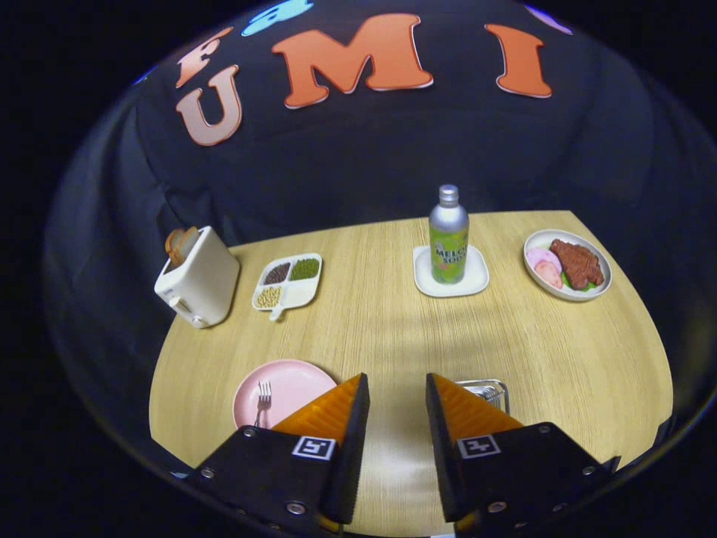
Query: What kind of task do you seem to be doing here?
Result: Probably handling tableware or food items
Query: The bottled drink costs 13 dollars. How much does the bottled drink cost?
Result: 13 dollars
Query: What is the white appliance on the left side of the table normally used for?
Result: It is a toaster, used for browning slices of bread.
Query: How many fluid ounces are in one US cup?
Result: 8 fluid ounces
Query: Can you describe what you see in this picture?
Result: Your two gripper fingers reach over a wooden table holding a toaster, a pink plate with a fork, a divided dish, a bottle on a white dish and a plate of food, with large letters on a dark cloth behind.
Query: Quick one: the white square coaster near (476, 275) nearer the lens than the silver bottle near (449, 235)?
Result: no
